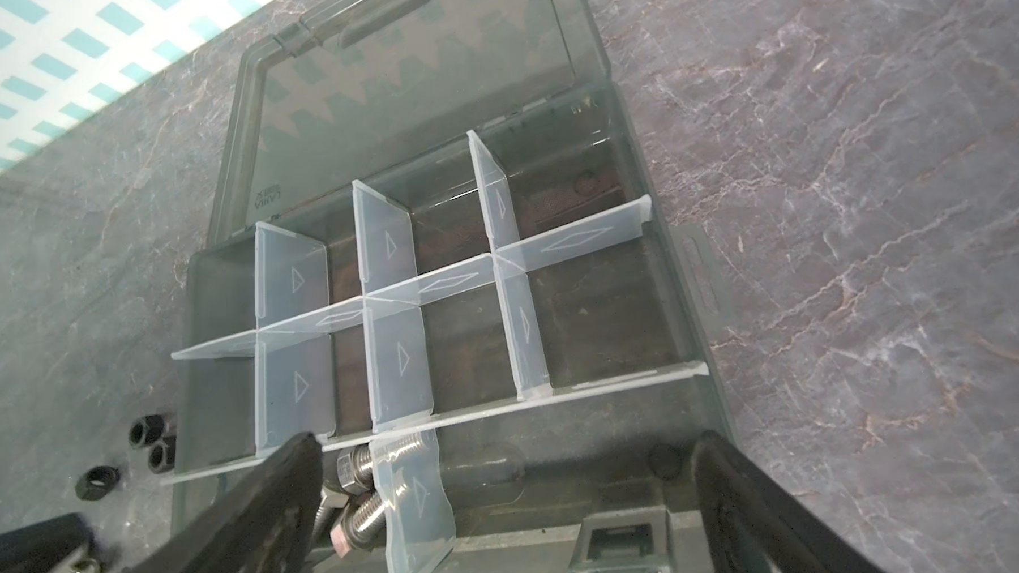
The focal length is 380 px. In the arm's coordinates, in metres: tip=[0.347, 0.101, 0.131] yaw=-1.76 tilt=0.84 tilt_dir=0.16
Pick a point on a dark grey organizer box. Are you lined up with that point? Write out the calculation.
Dark grey organizer box: at (567, 510)
Spot straight below the gripper: (583, 412)
Error right in the image ≈ -0.011 m
Error up in the image ≈ -0.043 m
Image right, in the arm's axes = (cos(yaw), sin(yaw)) = (cos(-1.76), sin(-1.76)) = (-0.188, -0.982)
Image up, in the arm's axes = (-sin(yaw), cos(yaw)) = (0.982, -0.188)
Move = error right × image right + error up × image up = -0.011 × (-0.188, -0.982) + (-0.043) × (0.982, -0.188) = (-0.040, 0.019) m
New position = tip + move = (0.347, 0.101) + (-0.040, 0.019) = (0.307, 0.120) m
Distance to move = √((-0.040)² + 0.019²) = 0.044 m
Lined up (within 0.02 m)? 0.044 ≥ 0.02, so no
